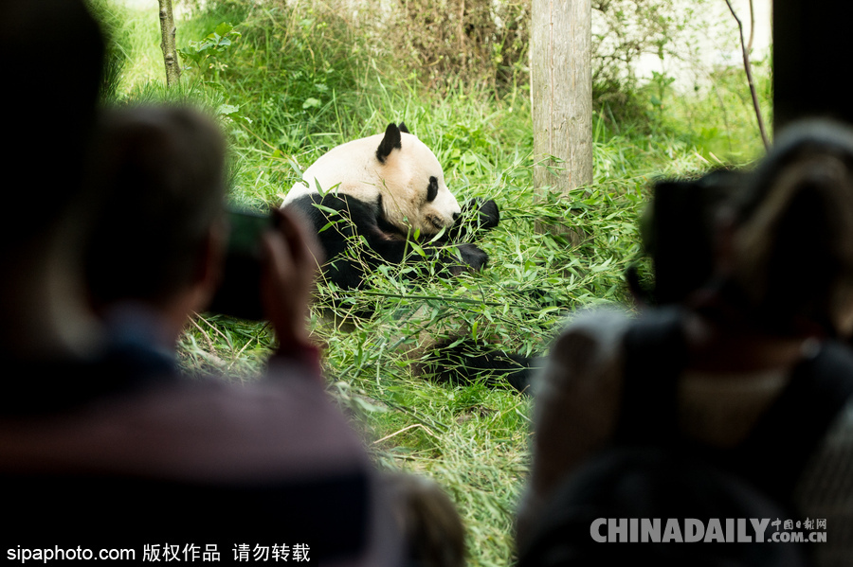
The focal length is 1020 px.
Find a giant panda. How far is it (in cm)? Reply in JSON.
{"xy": [393, 219], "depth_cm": 378.2}
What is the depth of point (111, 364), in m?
1.144
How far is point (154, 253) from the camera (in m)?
1.187
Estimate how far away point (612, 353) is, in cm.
137.1
